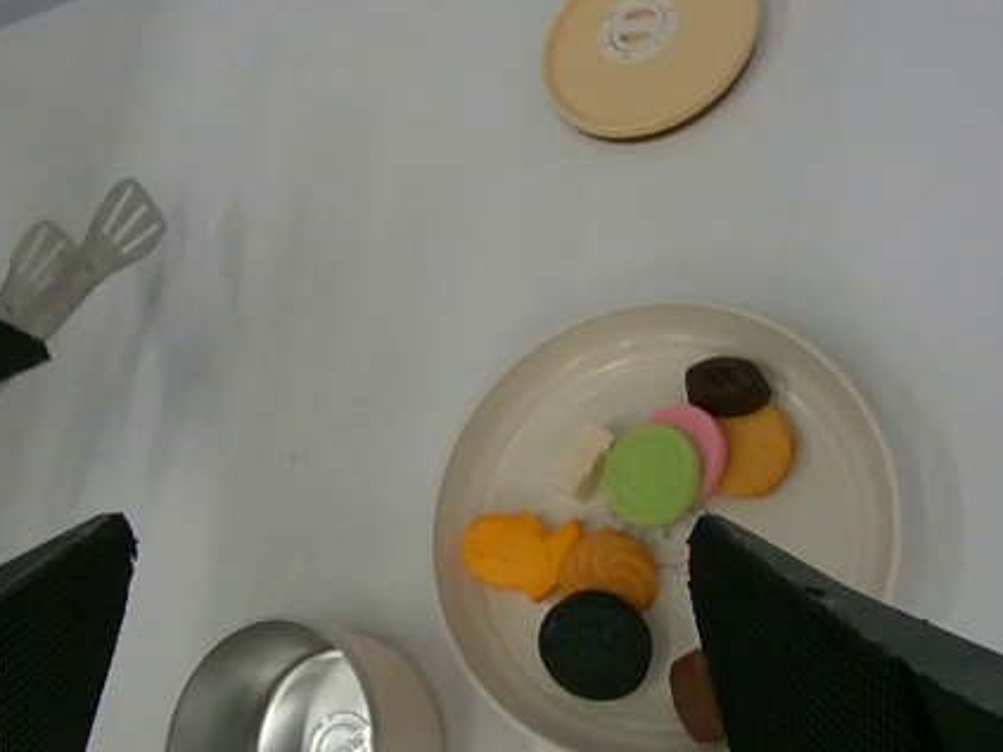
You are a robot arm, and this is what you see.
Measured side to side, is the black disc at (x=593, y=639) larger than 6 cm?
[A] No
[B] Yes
A
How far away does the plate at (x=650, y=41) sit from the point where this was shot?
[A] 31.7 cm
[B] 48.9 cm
B
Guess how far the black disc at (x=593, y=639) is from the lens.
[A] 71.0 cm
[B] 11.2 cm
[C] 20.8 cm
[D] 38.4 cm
D
